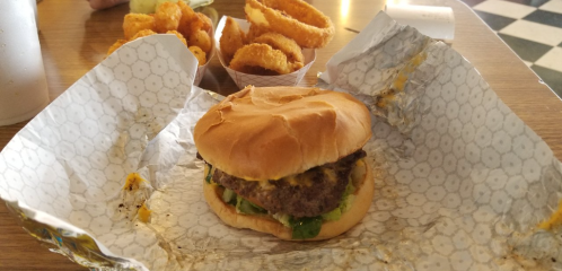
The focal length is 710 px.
The paper cup of onion rings at x=260, y=73 appears at a camera distance of 608 mm.
Between the burger bottom bun at x=287, y=233 and the beef patty at x=299, y=194, the distance is 29 mm.
The actual distance between the paper cup of onion rings at x=260, y=73 and the burger top bun at x=280, y=131 is close to 145 mm.
Compared with the burger top bun at x=280, y=131, pixel x=101, y=145 is farther from the lens by 78 mm.
